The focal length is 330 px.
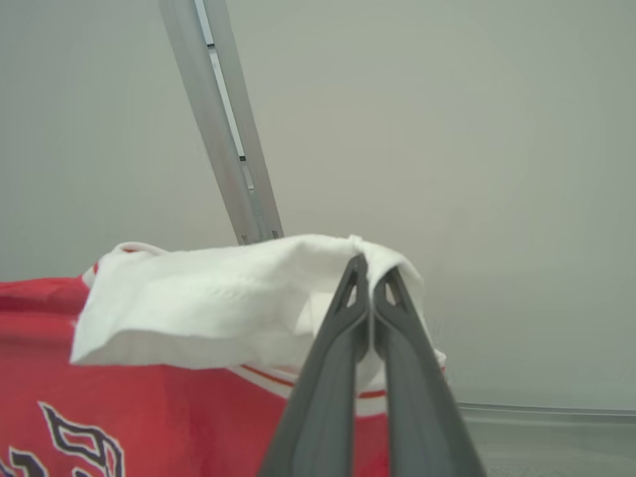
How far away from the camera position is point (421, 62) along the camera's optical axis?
37.1 centimetres

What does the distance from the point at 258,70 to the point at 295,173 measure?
13.8cm

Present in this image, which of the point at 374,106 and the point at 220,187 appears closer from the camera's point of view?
the point at 374,106

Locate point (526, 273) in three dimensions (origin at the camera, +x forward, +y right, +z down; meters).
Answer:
(0.473, 0.325, 0.056)

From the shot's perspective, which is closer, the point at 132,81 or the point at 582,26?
the point at 582,26

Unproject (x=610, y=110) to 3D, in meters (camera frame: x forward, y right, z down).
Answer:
(0.346, 0.353, -0.156)

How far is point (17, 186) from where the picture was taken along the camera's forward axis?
573mm

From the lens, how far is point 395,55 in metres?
0.37

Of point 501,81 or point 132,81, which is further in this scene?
point 132,81

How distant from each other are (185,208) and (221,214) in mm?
56

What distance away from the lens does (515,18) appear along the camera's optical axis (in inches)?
12.86

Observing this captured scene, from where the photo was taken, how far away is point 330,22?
37.1cm

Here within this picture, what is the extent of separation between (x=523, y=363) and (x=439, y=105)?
0.49 meters

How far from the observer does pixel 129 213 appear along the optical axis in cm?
55.3

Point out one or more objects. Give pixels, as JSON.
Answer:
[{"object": "garment", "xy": [15, 358]}]

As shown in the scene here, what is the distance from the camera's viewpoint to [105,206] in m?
0.56

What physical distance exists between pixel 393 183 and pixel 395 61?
0.15 metres

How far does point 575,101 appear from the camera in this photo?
13.78 inches
